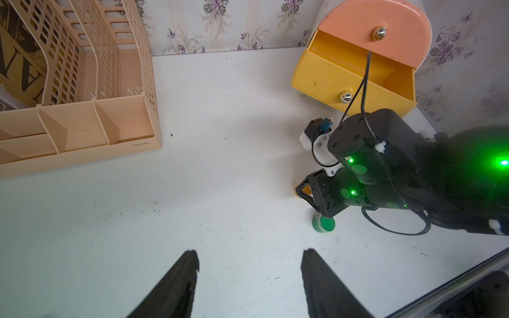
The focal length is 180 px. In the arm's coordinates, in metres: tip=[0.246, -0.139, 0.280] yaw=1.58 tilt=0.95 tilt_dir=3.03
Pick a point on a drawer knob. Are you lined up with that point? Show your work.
Drawer knob: pixel (380, 30)
Where the gripper would land, going straight down: (228, 254)
Gap right in the picture: about 0.246 m
Gap up in the picture: about 0.336 m
Picture right, in the arm's axes = (cos(yaw), sin(yaw)) = (cos(1.58), sin(1.58)) = (-0.009, 1.000)
Picture up, in the arm's axes = (-sin(yaw), cos(yaw)) = (-1.000, -0.009)
Move = gap right * picture right + gap up * picture up = 0.246 * (-0.009, 1.000) + 0.336 * (-1.000, -0.009) = (-0.338, 0.243) m
Target = tip + move = (0.246, -0.139) + (-0.338, 0.243) = (-0.092, 0.104) m
Length of the move = sqrt((-0.338)^2 + 0.243^2) = 0.416 m
Lined up (within 0.02 m)? 0.416 >= 0.02, so no
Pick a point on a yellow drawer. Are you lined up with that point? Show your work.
Yellow drawer: pixel (329, 71)
Where the gripper would land, going straight down: (228, 254)
Gap right in the picture: about 0.168 m
Gap up in the picture: about 0.287 m
Picture right, in the arm's axes = (cos(yaw), sin(yaw)) = (cos(1.58), sin(1.58)) = (-0.009, 1.000)
Picture up, in the arm's axes = (-sin(yaw), cos(yaw)) = (-1.000, -0.009)
Move = gap right * picture right + gap up * picture up = 0.168 * (-0.009, 1.000) + 0.287 * (-1.000, -0.009) = (-0.289, 0.165) m
Target = tip + move = (0.246, -0.139) + (-0.289, 0.165) = (-0.043, 0.026) m
Length of the move = sqrt((-0.289)^2 + 0.165^2) = 0.333 m
Lined up (within 0.02 m)? 0.333 >= 0.02, so no
